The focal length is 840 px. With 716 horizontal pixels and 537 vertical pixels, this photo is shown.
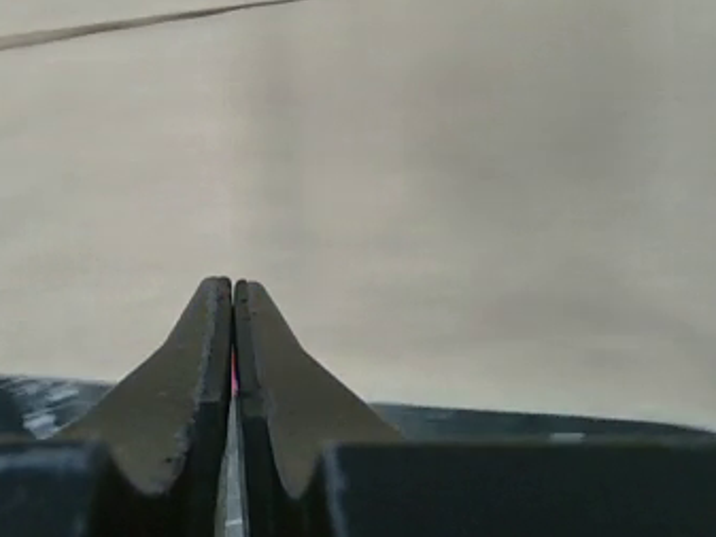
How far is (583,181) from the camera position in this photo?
0.198 meters

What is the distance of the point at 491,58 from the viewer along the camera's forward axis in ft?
0.643

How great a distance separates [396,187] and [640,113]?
2.26 inches

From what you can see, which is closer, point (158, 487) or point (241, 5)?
point (158, 487)

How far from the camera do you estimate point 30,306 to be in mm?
239

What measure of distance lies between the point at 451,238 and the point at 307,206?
1.45 inches

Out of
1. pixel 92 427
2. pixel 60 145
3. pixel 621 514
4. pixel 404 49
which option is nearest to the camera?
pixel 621 514

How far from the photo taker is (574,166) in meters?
0.198

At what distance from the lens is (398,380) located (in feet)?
0.718

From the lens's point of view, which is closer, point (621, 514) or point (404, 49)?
point (621, 514)

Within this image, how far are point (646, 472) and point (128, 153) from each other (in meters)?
0.203

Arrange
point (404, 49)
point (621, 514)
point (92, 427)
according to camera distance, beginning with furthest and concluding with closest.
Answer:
point (404, 49) → point (92, 427) → point (621, 514)

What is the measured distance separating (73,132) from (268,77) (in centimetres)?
6.0

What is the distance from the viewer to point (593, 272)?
20.2cm

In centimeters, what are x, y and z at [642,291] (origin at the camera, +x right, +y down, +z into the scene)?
(6.4, 0.5, 20.1)

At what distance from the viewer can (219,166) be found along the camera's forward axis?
0.216 meters

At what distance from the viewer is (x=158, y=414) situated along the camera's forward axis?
0.286ft

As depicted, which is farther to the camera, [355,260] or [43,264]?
[43,264]

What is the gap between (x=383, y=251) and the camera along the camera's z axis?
0.212 metres

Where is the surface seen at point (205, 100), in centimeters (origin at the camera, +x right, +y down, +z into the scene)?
(-4.0, -4.4, 21.3)

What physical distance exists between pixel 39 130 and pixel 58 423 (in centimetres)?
8.8

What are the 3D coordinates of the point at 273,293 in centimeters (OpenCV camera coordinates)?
(-2.3, 0.7, 22.1)

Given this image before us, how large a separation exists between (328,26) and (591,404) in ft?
0.362
